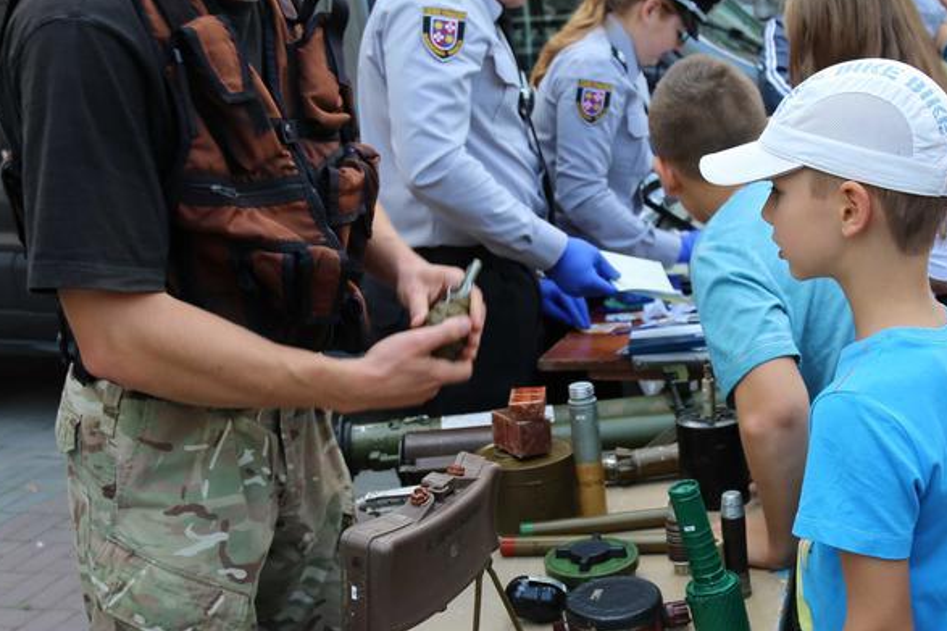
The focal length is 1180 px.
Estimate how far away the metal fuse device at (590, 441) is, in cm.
224.2
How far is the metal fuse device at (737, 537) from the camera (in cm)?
193.2
